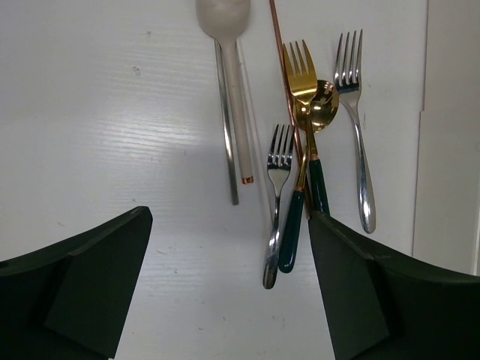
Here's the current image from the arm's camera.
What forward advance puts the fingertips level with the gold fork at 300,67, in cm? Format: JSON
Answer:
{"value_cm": 16.0}
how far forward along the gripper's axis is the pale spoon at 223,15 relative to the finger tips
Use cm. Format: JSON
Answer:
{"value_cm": 16.8}
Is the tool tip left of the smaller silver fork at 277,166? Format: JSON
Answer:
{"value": true}
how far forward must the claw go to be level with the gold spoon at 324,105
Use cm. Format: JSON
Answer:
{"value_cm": 13.2}
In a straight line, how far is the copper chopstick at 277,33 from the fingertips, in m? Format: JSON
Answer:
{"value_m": 0.191}
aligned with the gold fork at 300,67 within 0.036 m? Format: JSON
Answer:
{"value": false}
